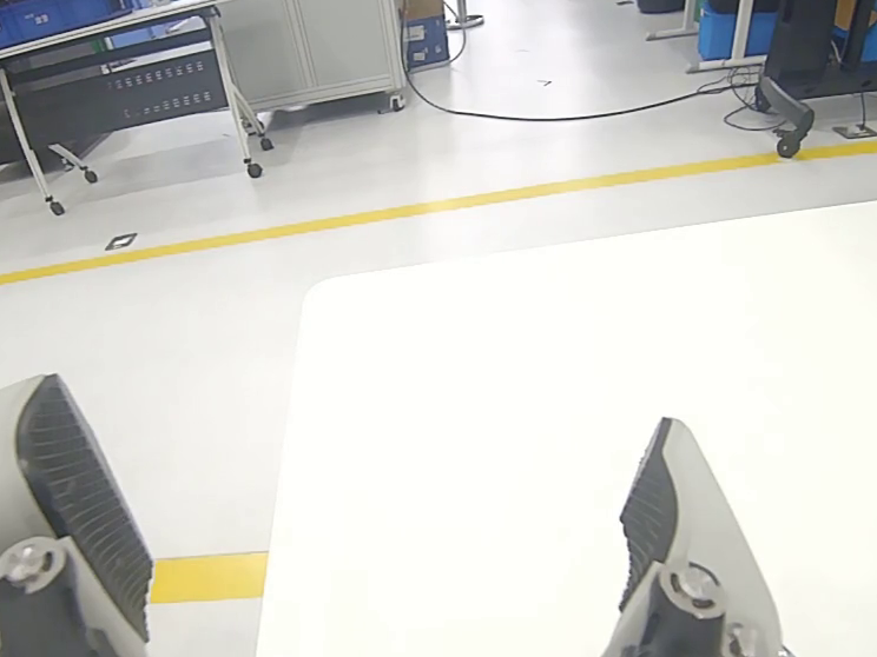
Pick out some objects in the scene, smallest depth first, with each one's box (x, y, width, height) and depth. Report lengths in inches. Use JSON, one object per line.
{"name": "blue plastic bin", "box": [698, 4, 80, 57], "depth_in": 103.8}
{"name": "blue plastic bin", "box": [404, 16, 44, 52], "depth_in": 135.9}

